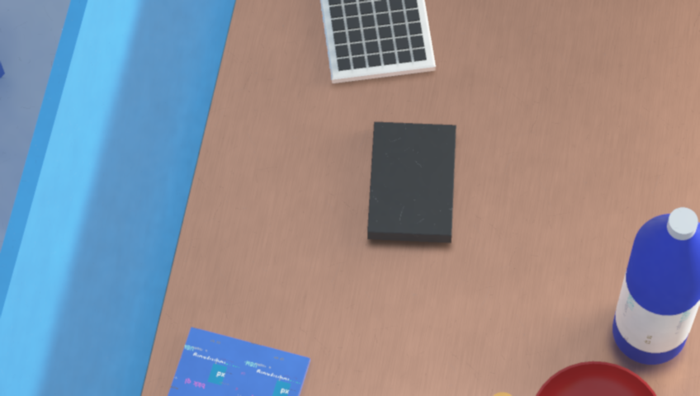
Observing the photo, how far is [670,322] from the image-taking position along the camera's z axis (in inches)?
87.68

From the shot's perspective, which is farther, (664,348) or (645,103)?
(645,103)

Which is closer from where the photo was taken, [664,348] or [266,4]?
[664,348]

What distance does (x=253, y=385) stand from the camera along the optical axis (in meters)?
2.34

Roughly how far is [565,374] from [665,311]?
0.549 ft

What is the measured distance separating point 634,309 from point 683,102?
36.6 cm

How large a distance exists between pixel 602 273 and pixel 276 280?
388 millimetres

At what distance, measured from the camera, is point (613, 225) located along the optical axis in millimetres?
2425

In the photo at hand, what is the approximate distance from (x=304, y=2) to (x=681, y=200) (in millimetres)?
540

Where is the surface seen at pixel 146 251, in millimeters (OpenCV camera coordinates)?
(-299, 78, 2959)

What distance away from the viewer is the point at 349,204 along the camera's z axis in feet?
8.02

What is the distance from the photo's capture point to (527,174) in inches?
96.73

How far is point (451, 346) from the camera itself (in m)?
2.37

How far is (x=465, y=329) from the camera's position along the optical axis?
93.45 inches

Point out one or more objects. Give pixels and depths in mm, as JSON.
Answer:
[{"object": "bottle", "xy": [659, 289], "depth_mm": 2149}]

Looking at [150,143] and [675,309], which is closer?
[675,309]

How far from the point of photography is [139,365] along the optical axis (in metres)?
3.05

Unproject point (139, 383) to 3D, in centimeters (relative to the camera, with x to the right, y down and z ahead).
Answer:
(-32.0, 28.1, 306.3)
